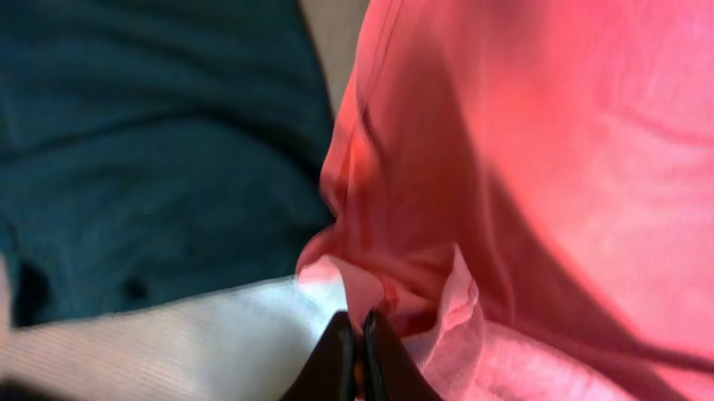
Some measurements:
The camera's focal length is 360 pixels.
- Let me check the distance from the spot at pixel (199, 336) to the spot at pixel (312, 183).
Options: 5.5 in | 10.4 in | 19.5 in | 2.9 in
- 5.5 in
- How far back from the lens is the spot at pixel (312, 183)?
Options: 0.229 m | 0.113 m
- 0.229 m
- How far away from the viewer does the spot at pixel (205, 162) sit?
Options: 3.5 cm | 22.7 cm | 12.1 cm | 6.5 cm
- 22.7 cm
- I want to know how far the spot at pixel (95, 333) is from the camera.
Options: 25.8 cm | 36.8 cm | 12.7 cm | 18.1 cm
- 25.8 cm
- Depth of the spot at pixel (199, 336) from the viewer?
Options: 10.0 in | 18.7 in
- 10.0 in
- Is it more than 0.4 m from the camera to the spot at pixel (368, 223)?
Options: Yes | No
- No
